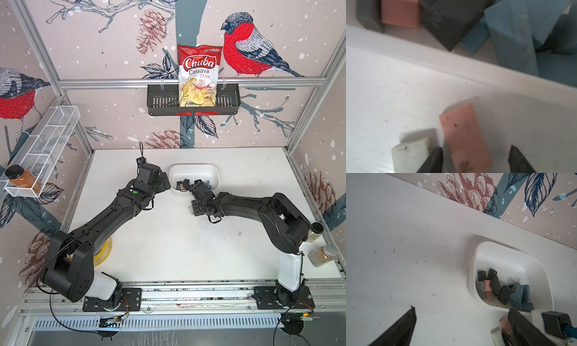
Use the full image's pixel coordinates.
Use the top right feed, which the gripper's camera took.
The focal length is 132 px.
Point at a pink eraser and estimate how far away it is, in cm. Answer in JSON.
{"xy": [465, 141], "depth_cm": 9.3}
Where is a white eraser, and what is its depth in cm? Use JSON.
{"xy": [412, 161], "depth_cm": 9.1}
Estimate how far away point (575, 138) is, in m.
0.104
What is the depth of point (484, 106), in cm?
10.5
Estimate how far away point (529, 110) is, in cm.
10.6
